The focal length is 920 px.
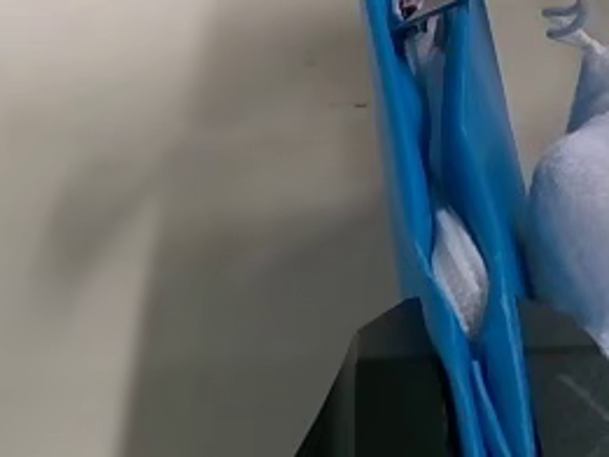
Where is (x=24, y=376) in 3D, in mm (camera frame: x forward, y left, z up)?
(208, 62, -33)

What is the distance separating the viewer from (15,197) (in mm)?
272

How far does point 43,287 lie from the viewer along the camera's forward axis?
233mm

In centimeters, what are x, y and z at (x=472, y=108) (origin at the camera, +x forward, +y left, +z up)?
(10.4, -1.9, 1.4)

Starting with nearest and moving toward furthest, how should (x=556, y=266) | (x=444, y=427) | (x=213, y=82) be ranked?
(x=444, y=427)
(x=556, y=266)
(x=213, y=82)

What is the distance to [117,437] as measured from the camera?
0.609 ft

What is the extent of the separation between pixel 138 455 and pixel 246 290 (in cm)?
4.9

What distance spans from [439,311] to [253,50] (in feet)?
0.845

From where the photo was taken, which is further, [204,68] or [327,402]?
[204,68]

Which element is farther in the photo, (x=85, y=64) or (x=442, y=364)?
(x=85, y=64)

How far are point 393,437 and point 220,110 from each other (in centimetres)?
23.2

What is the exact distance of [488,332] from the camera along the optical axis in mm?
76

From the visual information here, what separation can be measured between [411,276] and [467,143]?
21 millimetres

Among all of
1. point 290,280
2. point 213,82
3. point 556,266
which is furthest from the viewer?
point 213,82

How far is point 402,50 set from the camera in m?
0.111

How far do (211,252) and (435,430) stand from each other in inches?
6.56

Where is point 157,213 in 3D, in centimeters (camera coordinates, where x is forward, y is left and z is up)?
(25.0, 3.9, 0.4)

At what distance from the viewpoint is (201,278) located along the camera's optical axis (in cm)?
22.2

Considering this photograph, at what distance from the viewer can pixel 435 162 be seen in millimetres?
99

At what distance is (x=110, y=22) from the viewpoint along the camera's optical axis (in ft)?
1.213

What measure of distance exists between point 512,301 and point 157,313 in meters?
0.146

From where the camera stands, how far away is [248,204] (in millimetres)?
244

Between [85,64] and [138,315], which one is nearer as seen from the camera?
[138,315]
